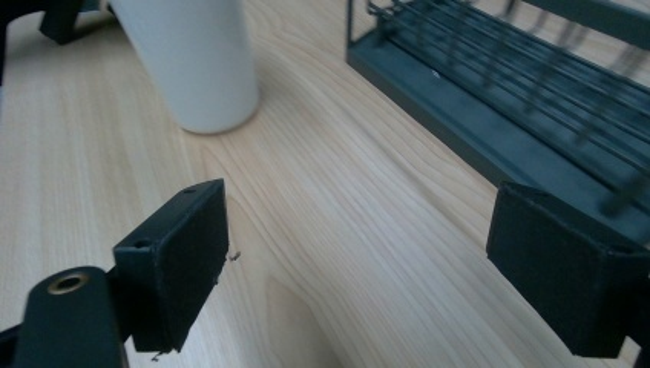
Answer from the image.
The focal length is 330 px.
- Checking: how far is the spot at pixel <328, 269> from my camera right now?
- The depth is 16.7 cm.
- Given 7.8 cm, is the cup nearer the camera than that?
- no
- Locate the basket and estimate the distance from the camera (cm).
- <508, 85>, 21.2 cm
